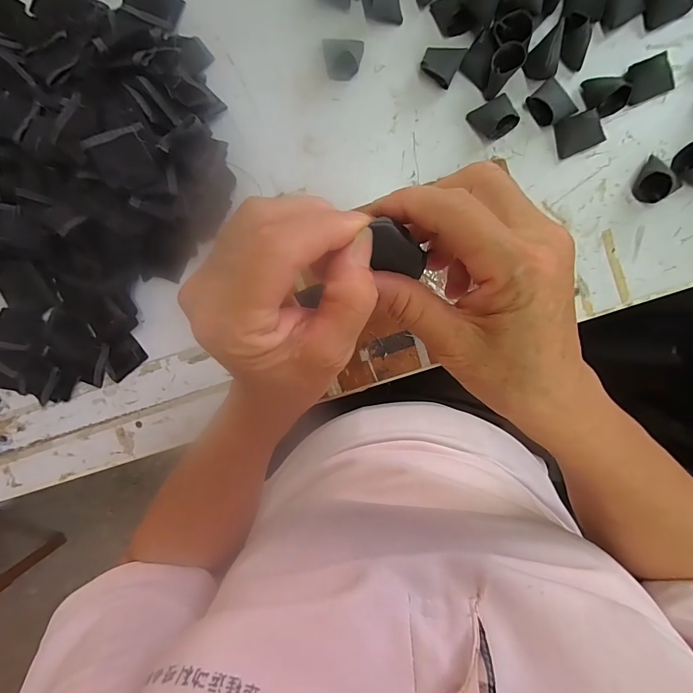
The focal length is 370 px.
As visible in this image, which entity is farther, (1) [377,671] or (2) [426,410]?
(2) [426,410]

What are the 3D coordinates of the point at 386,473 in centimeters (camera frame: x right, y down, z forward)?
(3.2, 10.0, 29.4)

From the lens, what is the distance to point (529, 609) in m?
0.169

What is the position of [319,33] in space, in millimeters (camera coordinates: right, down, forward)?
(-28, -325, 388)

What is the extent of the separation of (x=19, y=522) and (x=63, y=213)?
151.8 centimetres

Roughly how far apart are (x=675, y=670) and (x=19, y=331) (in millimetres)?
575

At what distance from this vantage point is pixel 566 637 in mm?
158

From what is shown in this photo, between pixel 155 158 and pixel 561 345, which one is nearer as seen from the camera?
pixel 561 345

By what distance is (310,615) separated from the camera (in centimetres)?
16.6

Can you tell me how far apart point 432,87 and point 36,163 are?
0.406 metres

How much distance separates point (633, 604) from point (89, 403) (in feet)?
1.630

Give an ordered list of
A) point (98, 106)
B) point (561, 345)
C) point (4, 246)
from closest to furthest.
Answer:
point (561, 345)
point (98, 106)
point (4, 246)

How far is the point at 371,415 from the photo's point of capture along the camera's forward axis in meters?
0.399

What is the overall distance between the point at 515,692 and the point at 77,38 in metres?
0.612

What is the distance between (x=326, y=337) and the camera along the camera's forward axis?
0.481 feet

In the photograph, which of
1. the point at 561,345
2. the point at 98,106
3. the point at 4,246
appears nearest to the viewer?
the point at 561,345

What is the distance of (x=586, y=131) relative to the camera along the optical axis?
0.365 meters

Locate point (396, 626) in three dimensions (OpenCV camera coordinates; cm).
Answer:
(2.2, 12.6, 16.8)

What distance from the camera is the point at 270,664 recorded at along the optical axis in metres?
0.156

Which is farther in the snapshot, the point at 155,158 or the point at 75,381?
the point at 75,381

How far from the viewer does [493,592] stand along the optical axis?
0.178 metres

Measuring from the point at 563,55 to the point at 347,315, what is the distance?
1.328 ft

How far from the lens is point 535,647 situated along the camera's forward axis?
0.159 meters
